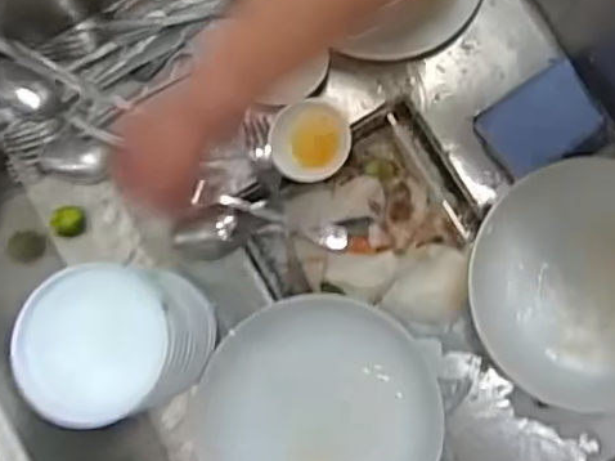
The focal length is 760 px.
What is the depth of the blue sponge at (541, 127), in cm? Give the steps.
Endpoints: (491, 158), (590, 94)
Physical size ≈ 10.8 cm
Size in the image = √((590 - 491)² + (158 - 94)²) = 118 px
Depth = focal length · physical size / size in the image = 760 · 10.8 / 118 = 69.6 cm
